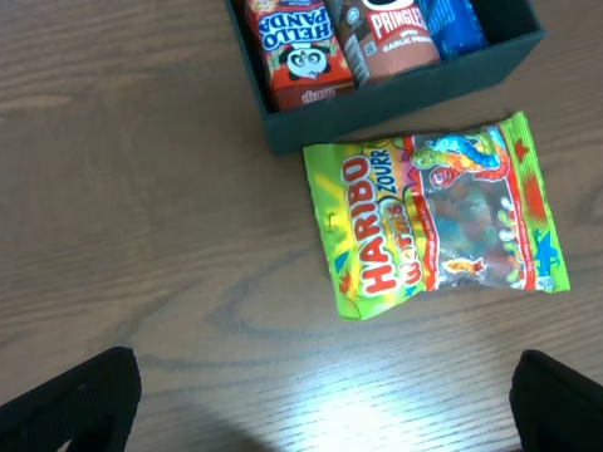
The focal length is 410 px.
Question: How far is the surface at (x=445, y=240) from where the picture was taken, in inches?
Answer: Looks like 11.4 in.

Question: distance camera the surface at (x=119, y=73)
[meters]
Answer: The depth is 0.362 m.

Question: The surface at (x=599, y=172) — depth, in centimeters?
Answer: About 32.4 cm from the camera.

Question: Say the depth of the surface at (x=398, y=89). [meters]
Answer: Estimated at 0.290 m.

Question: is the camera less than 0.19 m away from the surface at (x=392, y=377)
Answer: no

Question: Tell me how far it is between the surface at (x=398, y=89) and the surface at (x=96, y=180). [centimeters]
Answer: It's about 25.7 cm.

